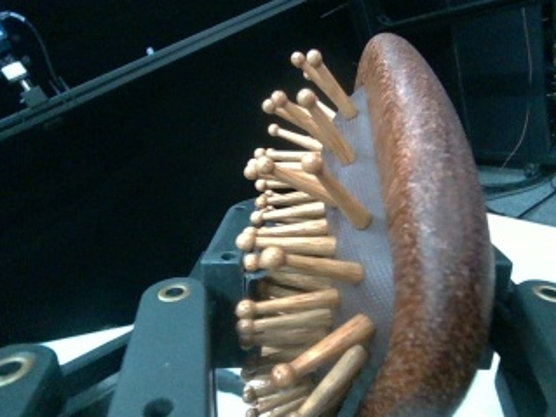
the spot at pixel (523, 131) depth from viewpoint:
55.9 inches
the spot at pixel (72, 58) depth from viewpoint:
38.1 inches
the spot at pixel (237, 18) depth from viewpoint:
44.9 inches
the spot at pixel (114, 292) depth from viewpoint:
46.2 inches
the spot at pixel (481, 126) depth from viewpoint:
58.9 inches
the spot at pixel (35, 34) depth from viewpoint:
36.0 inches
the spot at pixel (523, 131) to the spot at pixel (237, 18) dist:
45.2 inches
